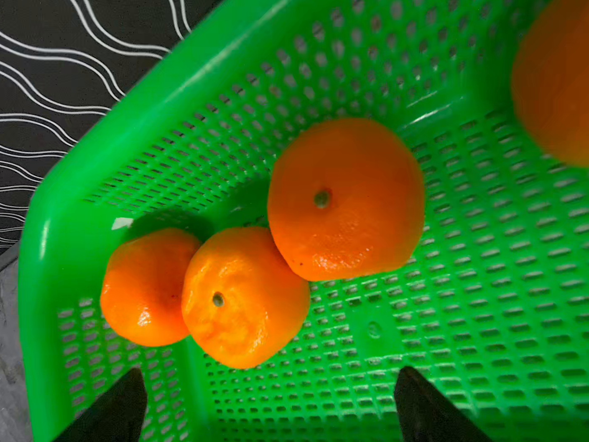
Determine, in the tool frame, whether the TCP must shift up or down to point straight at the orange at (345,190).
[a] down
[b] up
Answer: [b]
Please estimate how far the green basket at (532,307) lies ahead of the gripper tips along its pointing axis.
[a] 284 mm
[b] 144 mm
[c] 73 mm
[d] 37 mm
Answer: [d]
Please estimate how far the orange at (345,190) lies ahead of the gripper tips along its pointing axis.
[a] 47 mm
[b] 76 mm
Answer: [a]
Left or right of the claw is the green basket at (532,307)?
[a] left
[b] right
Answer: [b]
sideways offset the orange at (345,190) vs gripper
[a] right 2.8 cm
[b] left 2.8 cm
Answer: [a]
